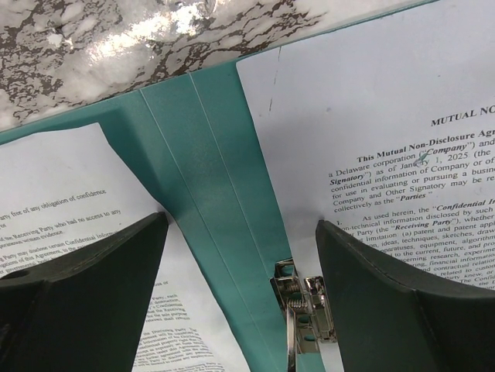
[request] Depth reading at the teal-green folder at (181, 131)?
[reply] Approximately 12.6 cm.
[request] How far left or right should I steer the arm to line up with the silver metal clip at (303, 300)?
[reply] Something like 3.8 cm right.
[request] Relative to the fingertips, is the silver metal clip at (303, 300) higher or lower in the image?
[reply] In the image, the silver metal clip at (303, 300) appears lower than the fingertips.
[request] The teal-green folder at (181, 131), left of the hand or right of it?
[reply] I'd say left.
